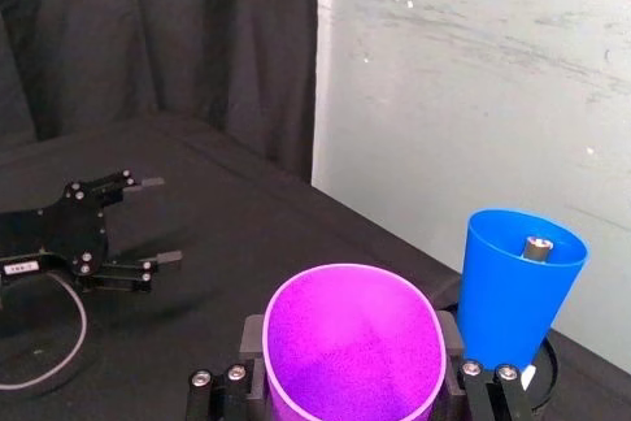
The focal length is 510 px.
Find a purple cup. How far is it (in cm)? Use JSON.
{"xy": [353, 342], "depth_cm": 16.9}
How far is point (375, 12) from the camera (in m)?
0.865
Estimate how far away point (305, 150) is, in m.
1.038
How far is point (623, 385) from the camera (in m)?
0.404
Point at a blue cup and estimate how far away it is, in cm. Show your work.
Location: (512, 296)
Opposite edges: (461, 284), (565, 297)
Apparent span = √((565 − 461)² + (297 − 284)²) = 105 px
Actual span ≈ 5.4 cm
Depth = focal length × actual span ÷ apparent span = 510 × 5.4 ÷ 105 = 26.2 cm
